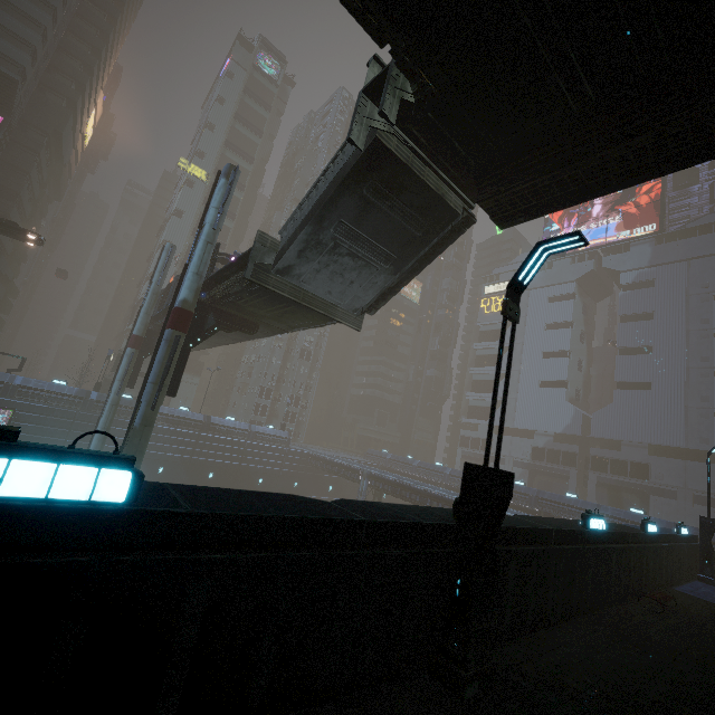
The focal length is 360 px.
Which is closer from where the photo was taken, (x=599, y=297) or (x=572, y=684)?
(x=572, y=684)

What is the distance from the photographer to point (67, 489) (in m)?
2.86

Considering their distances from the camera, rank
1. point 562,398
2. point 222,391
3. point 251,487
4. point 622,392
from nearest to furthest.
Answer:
point 251,487 < point 622,392 < point 562,398 < point 222,391

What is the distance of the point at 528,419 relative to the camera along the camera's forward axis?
69625 millimetres

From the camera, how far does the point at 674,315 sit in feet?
188

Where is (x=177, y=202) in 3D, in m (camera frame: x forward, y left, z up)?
(60.75, 30.66, 26.29)

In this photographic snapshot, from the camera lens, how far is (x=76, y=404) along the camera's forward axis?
3606 cm

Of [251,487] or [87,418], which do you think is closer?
[87,418]

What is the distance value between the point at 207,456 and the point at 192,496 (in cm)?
4352

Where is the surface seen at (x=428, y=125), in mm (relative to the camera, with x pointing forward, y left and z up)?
(9180, -1822, 5952)

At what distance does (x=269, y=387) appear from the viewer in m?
63.5

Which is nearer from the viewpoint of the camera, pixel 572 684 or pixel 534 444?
pixel 572 684

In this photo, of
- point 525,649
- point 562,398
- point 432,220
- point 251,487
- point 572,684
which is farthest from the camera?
point 562,398

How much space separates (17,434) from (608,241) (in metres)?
85.9

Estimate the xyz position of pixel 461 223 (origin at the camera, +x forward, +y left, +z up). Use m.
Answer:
(13.33, -3.89, 4.98)

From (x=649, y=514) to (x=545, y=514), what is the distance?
2574cm

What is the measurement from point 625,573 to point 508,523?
681 cm

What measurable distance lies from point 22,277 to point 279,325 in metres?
85.6

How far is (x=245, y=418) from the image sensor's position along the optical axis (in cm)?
6238

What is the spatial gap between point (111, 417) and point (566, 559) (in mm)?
29194

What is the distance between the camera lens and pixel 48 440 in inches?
1342

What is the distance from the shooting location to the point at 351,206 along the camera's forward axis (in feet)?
38.5

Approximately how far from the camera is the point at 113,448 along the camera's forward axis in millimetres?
37250
